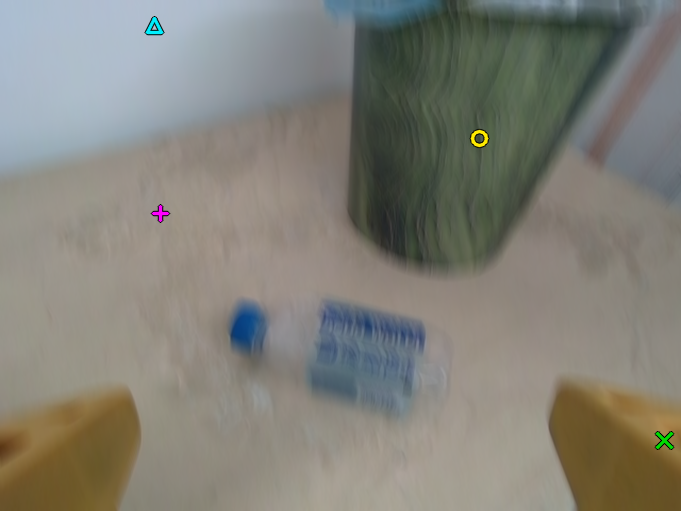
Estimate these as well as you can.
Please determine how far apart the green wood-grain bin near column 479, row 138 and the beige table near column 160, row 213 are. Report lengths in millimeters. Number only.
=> 331
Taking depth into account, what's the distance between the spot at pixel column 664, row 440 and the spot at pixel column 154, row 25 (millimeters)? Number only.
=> 586
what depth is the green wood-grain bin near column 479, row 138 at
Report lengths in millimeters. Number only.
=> 303
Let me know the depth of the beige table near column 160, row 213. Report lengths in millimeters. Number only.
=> 447
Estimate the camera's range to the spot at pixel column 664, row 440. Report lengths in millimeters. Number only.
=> 64
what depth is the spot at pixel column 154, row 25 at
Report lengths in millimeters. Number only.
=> 490
